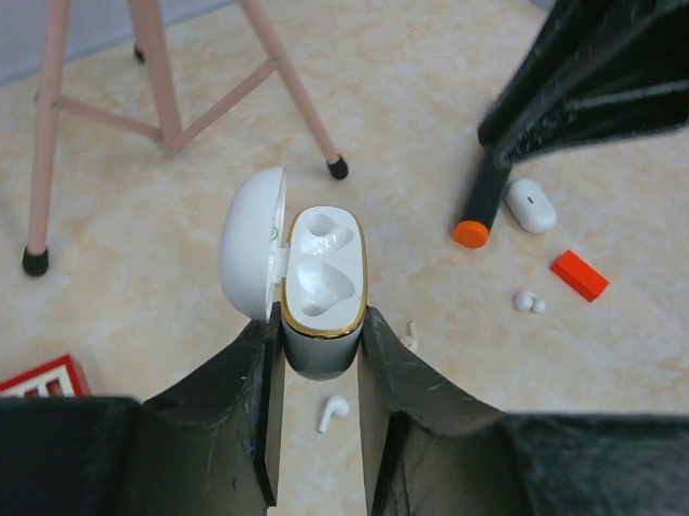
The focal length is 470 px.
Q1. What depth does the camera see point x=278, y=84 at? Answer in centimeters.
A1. 55.7 cm

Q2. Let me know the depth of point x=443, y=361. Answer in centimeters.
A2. 41.1 cm

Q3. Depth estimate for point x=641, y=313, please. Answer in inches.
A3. 18.6 in

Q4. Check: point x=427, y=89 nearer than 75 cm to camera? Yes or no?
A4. yes

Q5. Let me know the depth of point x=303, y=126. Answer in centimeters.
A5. 52.7 cm

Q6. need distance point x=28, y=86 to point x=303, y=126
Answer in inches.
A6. 12.1 in

